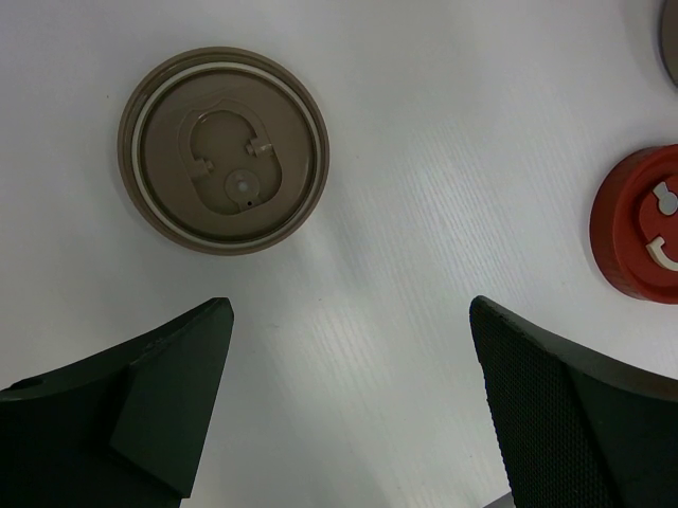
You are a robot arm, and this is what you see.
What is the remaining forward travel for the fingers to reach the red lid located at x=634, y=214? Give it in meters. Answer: 0.126
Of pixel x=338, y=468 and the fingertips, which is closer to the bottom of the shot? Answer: pixel x=338, y=468
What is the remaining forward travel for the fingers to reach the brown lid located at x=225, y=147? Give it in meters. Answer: 0.123
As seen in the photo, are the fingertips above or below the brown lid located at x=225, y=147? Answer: below
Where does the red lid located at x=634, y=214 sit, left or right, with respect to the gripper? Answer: right
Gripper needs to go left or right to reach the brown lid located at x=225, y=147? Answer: left
